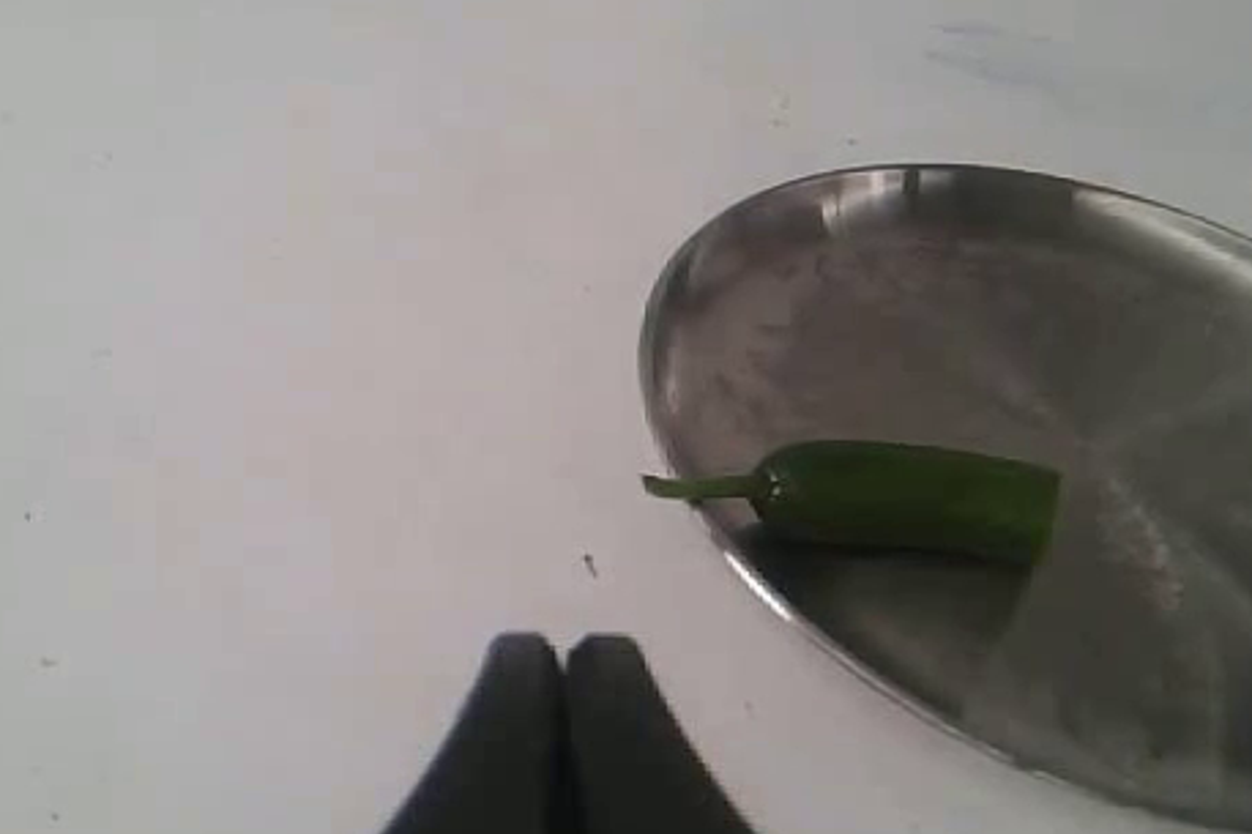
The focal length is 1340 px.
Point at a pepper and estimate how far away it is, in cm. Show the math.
Location: (826, 490)
Endpoints: (698, 478), (1054, 513)
Span in the image = sqrt((1054 - 698)^2 + (513 - 478)^2) = 358 px
True span: about 8.8 cm
Distance = focal length * true span / span in the image = 1340 * 8.8 / 358 = 32.9 cm
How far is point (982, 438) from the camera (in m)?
0.37
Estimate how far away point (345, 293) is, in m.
0.39
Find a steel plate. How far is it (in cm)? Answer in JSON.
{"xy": [1209, 660], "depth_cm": 31.8}
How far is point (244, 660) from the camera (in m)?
0.28
